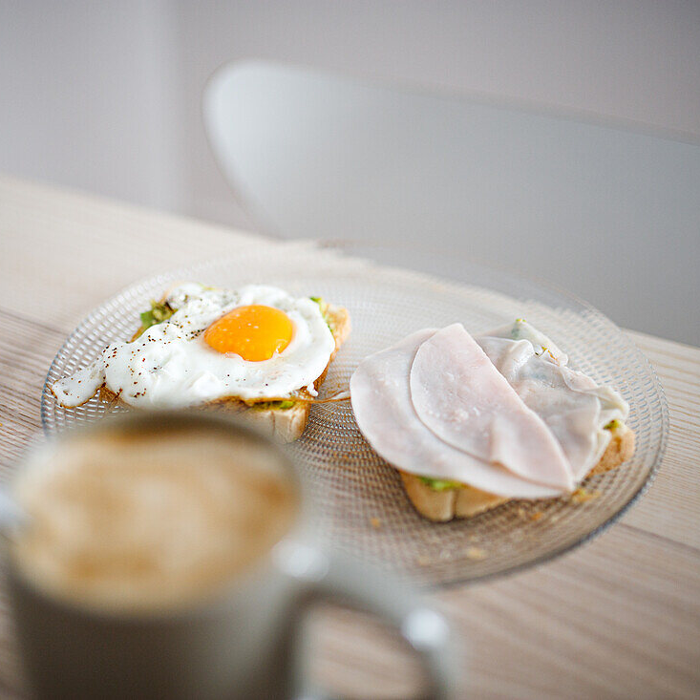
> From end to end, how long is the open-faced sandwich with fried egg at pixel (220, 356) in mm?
About 136 mm.
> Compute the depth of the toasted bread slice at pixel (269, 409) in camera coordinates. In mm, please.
About 397 mm.
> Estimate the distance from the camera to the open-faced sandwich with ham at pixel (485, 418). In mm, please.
About 365 mm.
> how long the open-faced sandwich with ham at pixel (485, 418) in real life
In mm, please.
About 113 mm.
